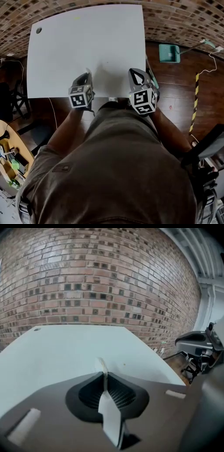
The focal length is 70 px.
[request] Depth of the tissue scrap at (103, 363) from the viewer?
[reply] 124 millimeters
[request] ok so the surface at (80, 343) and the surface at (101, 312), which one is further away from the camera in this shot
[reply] The surface at (101, 312)
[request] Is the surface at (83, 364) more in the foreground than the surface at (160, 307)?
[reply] Yes
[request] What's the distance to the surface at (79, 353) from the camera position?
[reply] 219 millimeters
